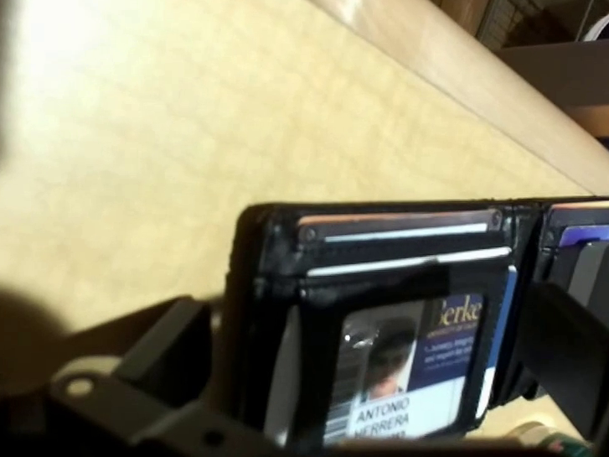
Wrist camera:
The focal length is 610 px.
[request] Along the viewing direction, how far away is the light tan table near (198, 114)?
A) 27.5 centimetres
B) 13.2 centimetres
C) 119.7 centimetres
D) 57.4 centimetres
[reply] B
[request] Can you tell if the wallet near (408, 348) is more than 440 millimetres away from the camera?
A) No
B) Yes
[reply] A
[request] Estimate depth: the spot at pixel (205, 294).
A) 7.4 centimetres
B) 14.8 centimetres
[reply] B
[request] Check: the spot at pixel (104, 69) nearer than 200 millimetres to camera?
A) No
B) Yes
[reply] B
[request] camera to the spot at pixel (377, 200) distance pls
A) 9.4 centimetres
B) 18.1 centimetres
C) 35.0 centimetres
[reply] B
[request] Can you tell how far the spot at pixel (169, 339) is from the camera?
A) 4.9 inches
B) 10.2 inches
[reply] A
